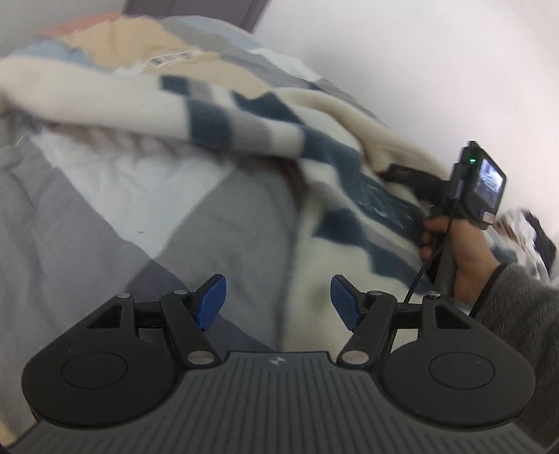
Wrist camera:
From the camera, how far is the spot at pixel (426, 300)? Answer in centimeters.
It's about 9.0 cm away.
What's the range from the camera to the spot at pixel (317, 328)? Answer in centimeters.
16.2 cm or so.
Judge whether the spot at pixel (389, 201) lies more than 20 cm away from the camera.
yes
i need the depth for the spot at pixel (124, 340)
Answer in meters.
I'd estimate 0.061 m.
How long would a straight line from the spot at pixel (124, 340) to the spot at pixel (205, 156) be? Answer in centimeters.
I get 17.1 cm.
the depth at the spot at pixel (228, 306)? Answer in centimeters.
15.9 cm.
